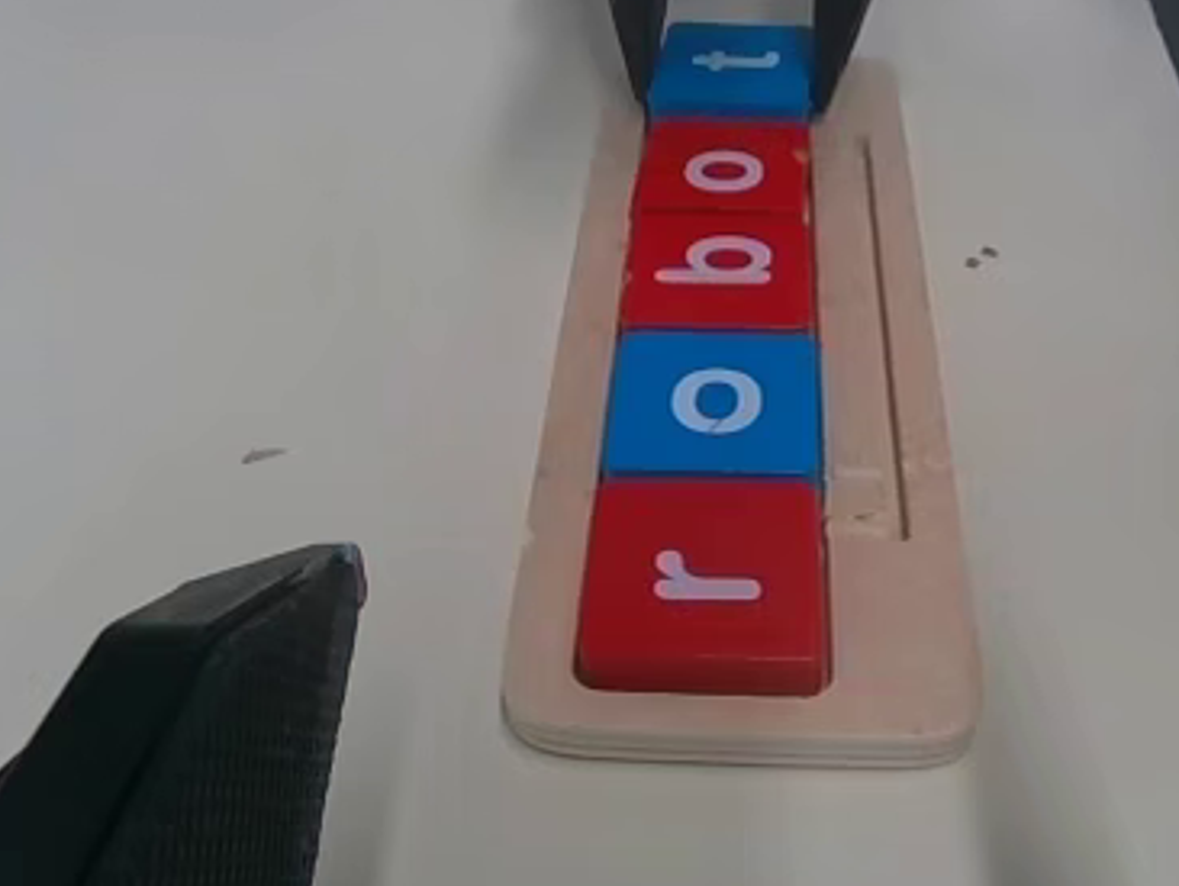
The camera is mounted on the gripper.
To fit around the separate blue tile seen at (726, 401), the fingers should spread 3.1 cm.
In camera coordinates, the pale wooden tray has a depth of 16.0 cm.
